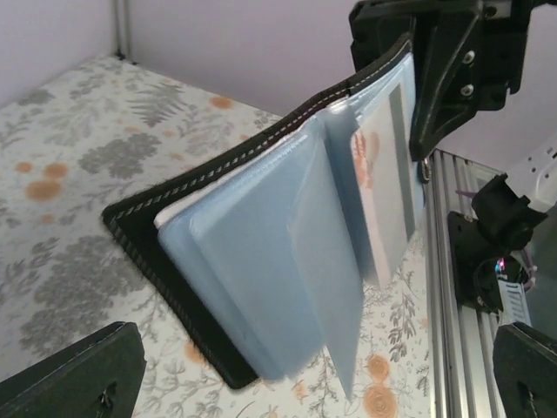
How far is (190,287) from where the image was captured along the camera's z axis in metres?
0.12

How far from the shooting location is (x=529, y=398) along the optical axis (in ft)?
0.25

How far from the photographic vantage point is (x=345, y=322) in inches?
6.26

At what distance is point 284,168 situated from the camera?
0.12 metres

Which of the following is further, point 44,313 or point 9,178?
point 9,178

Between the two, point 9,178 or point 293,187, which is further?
point 9,178

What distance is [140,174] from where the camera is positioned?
0.58 m

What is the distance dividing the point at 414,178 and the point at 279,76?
67.1 cm

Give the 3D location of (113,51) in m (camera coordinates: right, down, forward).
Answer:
(-0.351, -0.337, 0.835)

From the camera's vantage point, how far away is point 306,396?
398 mm

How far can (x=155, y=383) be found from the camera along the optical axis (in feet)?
1.25

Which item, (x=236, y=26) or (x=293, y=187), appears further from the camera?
(x=236, y=26)

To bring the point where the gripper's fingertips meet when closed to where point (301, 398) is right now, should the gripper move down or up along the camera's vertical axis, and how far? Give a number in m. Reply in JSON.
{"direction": "down", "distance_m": 0.165}

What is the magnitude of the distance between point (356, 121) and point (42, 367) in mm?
114

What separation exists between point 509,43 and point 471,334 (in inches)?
16.33

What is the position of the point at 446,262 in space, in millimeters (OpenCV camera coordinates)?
(270, 86, 581)

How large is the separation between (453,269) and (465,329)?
10.2 cm

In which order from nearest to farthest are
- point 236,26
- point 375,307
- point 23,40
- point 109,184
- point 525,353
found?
1. point 525,353
2. point 375,307
3. point 109,184
4. point 23,40
5. point 236,26

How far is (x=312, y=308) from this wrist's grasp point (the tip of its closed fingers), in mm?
43

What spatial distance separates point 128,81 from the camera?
0.75 metres

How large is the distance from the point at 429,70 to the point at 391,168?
0.06 meters

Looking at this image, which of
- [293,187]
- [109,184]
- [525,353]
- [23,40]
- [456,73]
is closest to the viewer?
[525,353]

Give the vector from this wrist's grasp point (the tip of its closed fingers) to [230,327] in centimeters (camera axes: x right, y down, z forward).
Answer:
(-2.6, 0.5, 3.2)

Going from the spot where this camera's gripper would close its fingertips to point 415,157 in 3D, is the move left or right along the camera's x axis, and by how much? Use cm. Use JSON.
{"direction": "right", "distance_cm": 5.9}

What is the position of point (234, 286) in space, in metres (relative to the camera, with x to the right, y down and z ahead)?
(-0.013, 0.024, 0.117)

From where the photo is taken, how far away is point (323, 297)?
144 mm

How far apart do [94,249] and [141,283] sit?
75 mm
